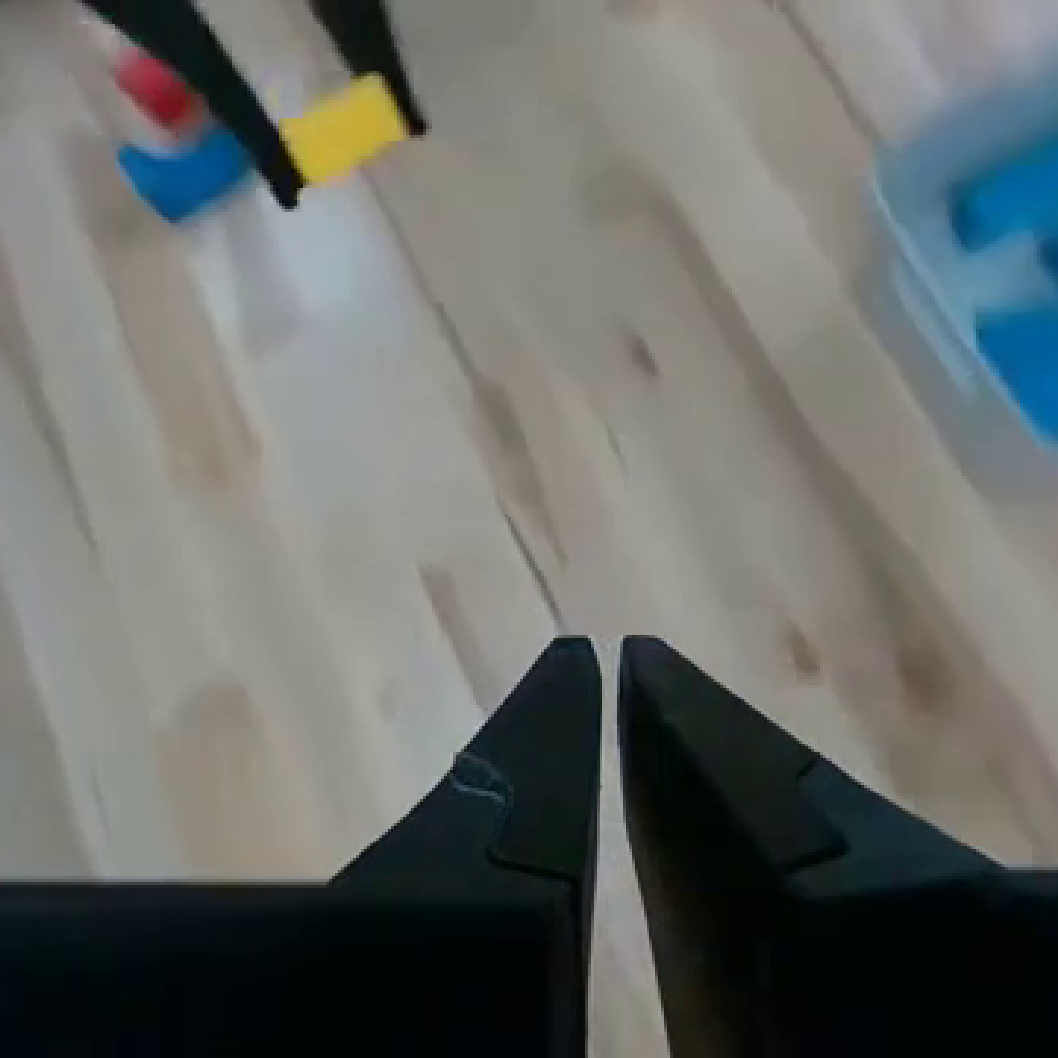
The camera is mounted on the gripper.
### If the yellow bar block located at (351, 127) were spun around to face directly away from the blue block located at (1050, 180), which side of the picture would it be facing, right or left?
left

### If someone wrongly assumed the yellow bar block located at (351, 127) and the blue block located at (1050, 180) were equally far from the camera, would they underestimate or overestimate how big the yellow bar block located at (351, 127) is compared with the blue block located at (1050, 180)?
overestimate

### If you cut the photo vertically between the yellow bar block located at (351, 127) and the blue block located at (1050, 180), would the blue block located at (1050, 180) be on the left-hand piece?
no

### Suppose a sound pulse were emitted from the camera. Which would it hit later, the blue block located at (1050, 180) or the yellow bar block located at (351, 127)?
the blue block

